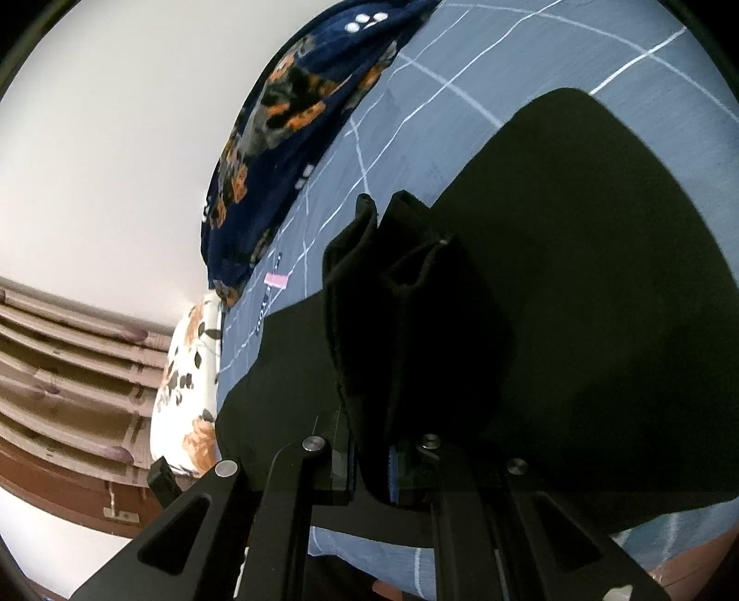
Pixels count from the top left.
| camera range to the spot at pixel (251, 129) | 0.373 m. |
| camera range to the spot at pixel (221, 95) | 0.396 m. |
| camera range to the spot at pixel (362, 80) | 0.309 m. |
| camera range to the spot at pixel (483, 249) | 0.119 m. |
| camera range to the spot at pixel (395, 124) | 0.236 m. |
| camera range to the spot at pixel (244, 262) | 0.561 m. |
